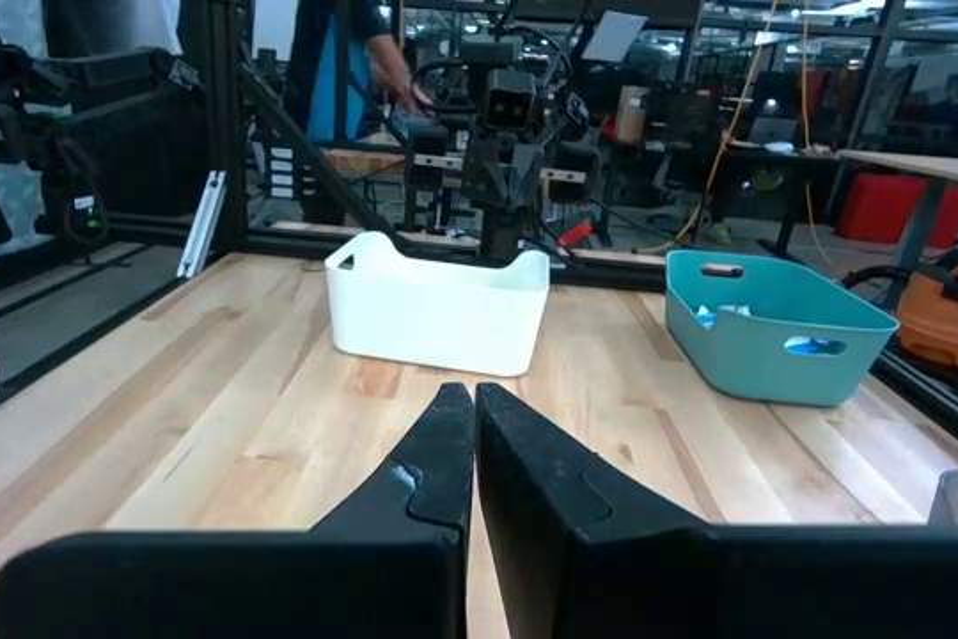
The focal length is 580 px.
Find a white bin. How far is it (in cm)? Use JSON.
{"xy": [437, 320], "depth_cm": 48.6}
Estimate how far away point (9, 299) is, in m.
2.720
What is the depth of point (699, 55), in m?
3.361
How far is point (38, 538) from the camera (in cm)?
29.9
